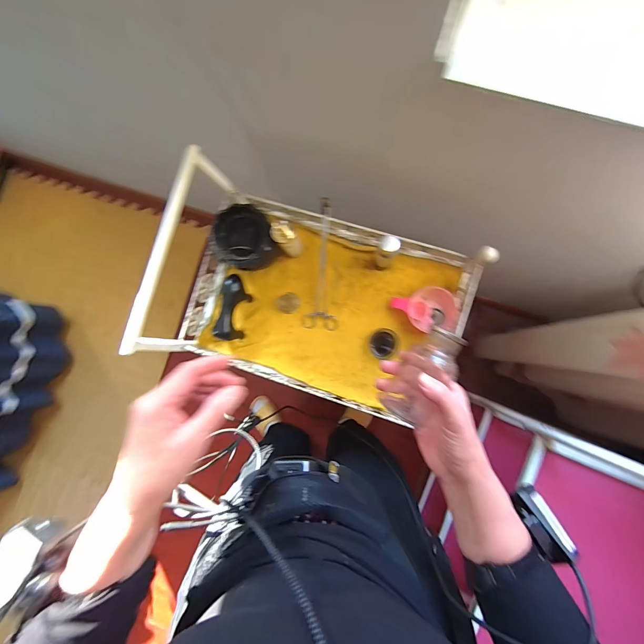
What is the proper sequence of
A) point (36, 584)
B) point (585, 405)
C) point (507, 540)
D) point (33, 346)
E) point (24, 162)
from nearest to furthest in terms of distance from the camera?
1. point (36, 584)
2. point (507, 540)
3. point (585, 405)
4. point (33, 346)
5. point (24, 162)

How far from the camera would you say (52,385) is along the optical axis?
127.7 centimetres

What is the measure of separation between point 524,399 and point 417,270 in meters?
0.846

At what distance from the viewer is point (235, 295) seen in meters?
0.619

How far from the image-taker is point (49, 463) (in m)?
1.304

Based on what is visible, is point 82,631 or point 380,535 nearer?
point 82,631

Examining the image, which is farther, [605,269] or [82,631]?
[605,269]

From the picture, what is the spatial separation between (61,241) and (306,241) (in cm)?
129.1

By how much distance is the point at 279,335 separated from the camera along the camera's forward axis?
0.665m

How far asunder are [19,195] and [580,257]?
2.037 meters

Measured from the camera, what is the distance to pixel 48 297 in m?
1.349

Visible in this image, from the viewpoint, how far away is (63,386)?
1.311 meters

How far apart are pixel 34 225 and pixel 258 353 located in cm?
135.5

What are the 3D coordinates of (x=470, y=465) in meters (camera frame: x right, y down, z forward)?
(0.149, 0.143, 0.320)

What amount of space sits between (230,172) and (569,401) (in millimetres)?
1421

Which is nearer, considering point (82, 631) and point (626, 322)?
point (82, 631)

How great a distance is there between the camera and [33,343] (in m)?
1.179

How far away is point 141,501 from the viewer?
9.84 inches

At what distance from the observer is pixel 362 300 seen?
0.648 m

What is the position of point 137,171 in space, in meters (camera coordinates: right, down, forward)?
(-0.647, -0.526, 1.120)

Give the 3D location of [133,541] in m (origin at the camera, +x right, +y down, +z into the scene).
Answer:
(-0.152, 0.177, 0.258)

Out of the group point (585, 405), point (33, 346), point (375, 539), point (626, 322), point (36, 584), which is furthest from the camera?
point (33, 346)

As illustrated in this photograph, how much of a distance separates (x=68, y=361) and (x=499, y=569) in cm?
158.6
